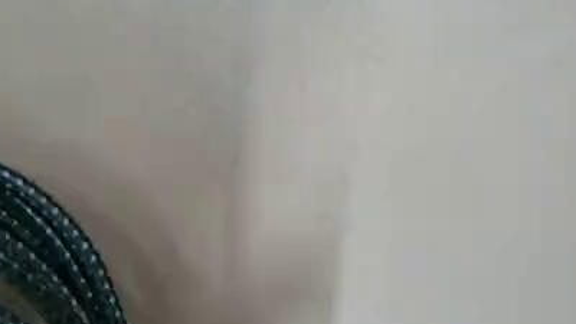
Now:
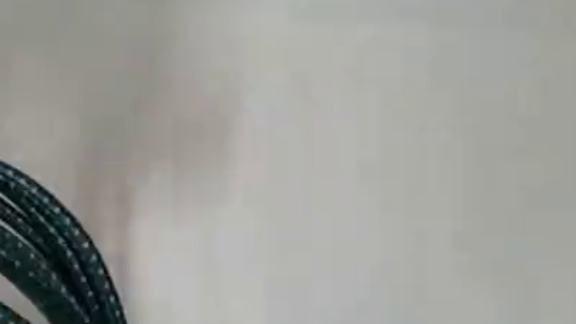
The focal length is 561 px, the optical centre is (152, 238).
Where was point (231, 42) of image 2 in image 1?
[473, 51]
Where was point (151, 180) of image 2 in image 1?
[320, 293]
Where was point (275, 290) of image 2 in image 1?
out of view
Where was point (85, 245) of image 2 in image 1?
moved
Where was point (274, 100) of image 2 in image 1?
[548, 152]
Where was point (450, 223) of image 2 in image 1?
out of view
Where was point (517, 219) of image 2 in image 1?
out of view
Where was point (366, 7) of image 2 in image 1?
out of view
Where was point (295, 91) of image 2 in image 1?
out of view
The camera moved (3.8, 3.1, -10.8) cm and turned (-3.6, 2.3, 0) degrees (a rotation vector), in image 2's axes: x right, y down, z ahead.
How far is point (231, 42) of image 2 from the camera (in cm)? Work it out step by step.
Same point in image 1: (473, 51)
Lens distortion: small
Corrected for the turn = (473, 51) rotated by (3.6, -2.3, 0) degrees = (451, 16)
Parallax in x = 451 - 231 = 220 px
Pixels from centre = 451 - 152 = 299 px
Depth = (focal length × move right - pixels from centre × move ahead) / parallax = (561 × 3.8 - 299 × (-10.8)) / 220 = (2131.8 - (-3229.2)) / 220 = 5361 / 220 = 24.4 cm
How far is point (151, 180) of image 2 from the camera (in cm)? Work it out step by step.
Same point in image 1: (320, 293)
Lens distortion: small
Corrected for the turn = (320, 293) rotated by (3.6, -2.3, 0) degrees = (295, 257)
Parallax in x = 295 - 151 = 144 px
Pixels from centre = 295 - 152 = 143 px
Depth = (focal length × move right - pixels from centre × move ahead) / parallax = (561 × 3.8 - 143 × (-10.8)) / 144 = (2131.8 - (-1544.4)) / 144 = 3676.2 / 144 = 25.5 cm
